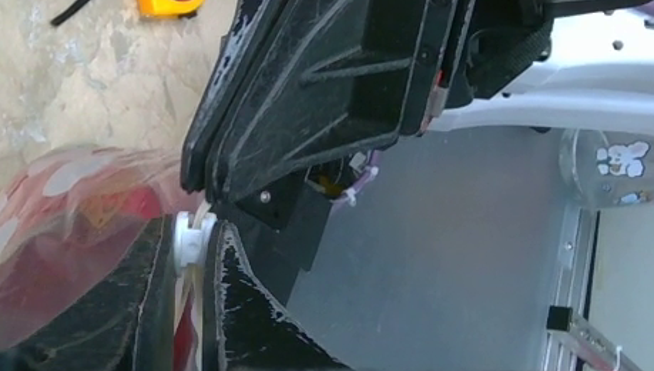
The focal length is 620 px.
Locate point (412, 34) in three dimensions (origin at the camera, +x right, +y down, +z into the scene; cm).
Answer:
(2.4, -4.4, 18.1)

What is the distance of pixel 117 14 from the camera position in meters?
0.416

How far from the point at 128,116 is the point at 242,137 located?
0.313m

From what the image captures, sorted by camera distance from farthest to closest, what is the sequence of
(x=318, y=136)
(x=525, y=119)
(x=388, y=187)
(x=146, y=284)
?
1. (x=388, y=187)
2. (x=525, y=119)
3. (x=318, y=136)
4. (x=146, y=284)

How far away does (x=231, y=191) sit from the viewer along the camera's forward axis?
0.439 feet

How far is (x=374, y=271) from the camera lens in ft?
1.923

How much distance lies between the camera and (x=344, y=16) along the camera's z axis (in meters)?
0.162

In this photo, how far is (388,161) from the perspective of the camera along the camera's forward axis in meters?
0.613

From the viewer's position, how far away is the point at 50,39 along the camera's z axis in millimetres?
378

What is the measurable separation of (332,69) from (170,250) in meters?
0.067

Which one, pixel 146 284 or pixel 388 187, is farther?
pixel 388 187

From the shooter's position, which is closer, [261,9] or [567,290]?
[261,9]

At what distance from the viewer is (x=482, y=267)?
71.7 cm

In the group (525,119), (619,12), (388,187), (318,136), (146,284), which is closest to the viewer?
(146,284)

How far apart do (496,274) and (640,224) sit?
2021 millimetres

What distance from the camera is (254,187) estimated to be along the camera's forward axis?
0.142 meters

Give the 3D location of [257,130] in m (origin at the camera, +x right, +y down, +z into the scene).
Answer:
(-0.016, -0.012, 0.135)

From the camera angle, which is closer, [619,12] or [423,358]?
[619,12]

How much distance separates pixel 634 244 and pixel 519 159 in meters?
1.934

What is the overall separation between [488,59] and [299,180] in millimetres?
245

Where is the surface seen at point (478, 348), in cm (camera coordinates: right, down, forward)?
(15.4, 16.9, 69.8)

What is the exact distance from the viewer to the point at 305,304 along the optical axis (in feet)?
1.712

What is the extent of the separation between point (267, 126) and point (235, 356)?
2.87 inches
